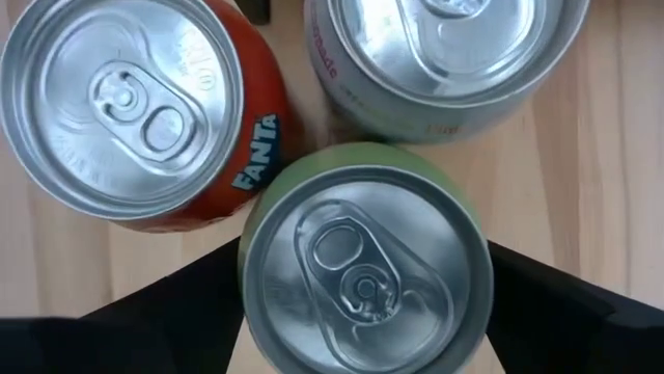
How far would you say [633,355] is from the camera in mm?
52

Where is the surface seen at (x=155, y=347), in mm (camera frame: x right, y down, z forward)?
(-30, 27, 57)

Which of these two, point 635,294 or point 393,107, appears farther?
point 635,294

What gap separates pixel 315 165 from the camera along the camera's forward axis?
3.11 inches

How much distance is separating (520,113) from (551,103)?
0.018 metres

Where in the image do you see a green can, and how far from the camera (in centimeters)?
(363, 261), 7.7 centimeters

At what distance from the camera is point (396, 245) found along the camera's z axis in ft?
0.253

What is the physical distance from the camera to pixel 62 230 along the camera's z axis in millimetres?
194

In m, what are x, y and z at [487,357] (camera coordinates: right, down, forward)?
(0.091, 0.097, 0.193)

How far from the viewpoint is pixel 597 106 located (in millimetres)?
185

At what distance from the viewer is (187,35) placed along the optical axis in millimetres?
69

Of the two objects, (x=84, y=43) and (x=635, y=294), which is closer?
(x=84, y=43)

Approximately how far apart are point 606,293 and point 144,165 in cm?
9.6

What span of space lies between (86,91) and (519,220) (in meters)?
0.201

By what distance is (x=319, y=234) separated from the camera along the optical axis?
0.251 feet

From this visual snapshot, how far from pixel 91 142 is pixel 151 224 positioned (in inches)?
0.84

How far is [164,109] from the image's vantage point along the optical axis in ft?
0.225

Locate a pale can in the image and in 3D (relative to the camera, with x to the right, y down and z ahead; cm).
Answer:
(457, 62), at (3.0, -2.9, 7.8)

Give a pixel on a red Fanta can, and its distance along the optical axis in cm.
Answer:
(126, 104), 6.8 cm
